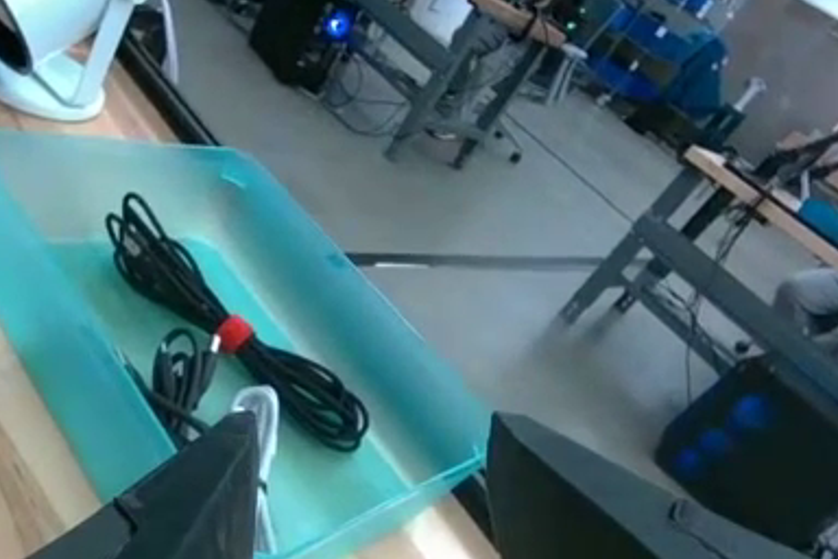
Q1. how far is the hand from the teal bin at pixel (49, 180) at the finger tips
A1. Approx. 321 mm.

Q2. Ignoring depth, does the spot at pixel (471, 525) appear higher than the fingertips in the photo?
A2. No.

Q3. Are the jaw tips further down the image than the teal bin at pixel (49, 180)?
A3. Yes.

